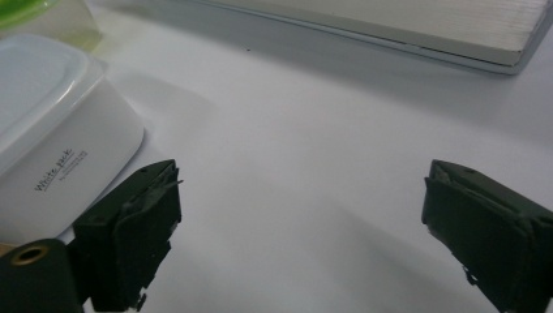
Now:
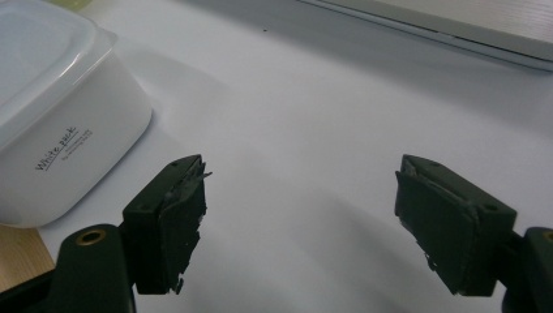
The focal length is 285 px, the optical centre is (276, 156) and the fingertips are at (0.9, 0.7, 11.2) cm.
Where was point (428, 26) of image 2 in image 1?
[397, 39]
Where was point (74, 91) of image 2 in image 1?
[70, 116]
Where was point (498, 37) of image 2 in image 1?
[460, 46]
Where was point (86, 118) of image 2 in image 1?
[81, 140]
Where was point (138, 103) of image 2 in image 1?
[130, 124]
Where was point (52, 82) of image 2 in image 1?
[49, 109]
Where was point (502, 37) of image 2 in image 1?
[463, 45]
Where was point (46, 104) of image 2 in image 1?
[43, 129]
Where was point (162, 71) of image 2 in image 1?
[153, 92]
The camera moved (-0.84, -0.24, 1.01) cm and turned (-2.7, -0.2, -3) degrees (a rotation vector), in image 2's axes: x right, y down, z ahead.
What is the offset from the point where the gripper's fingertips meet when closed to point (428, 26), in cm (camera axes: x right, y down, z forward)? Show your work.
Same point in image 1: (397, 39)
Lens distortion: small
With the camera's turn undone = (397, 39) rotated by (2.7, 0.2, 3) degrees = (407, 30)
Shift in x = 407 - 428 = -21 px
Pixels from centre = 407 - 276 = 131 px
Depth = (focal length * move right - pixels from centre * move ahead) / shift = (285 * (-0.84) - 131 * 1.01) / (-21) = (-239.4 - 132.31) / (-21) = -371.71 / (-21) = 17.7 cm
Right of the camera: about 9.6 cm
Down from the camera: about -8.1 cm
From the fingertips = (right, down, depth) - fingertips = (9.6, -8.1, 17.7) - (0.9, 0.7, 11.2) = (8.7, -8.8, 6.5) cm
Is that point where the fingertips would close? no
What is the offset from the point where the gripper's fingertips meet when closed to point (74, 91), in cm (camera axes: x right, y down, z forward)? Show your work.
Same point in image 1: (70, 116)
Lens distortion: small
With the camera's turn undone = (70, 116) rotated by (2.7, 0.2, 3) degrees = (72, 92)
Shift in x = 72 - 74 = -2 px, too small to triangulate
Depth by eye: about 13.3 cm
Right of the camera = (x - centre x) * depth / focal length = (74 - 276) * 13.3 / 285 = -9.4 cm
Down from the camera = (y - centre y) * depth / focal length = (91 - 156) * 13.3 / 285 = -3.0 cm
From the fingertips = (right, down, depth) - fingertips = (-9.4, -3.0, 13.3) - (0.9, 0.7, 11.2) = (-10.3, -3.7, 2.1) cm
Is that point where the fingertips would close? no
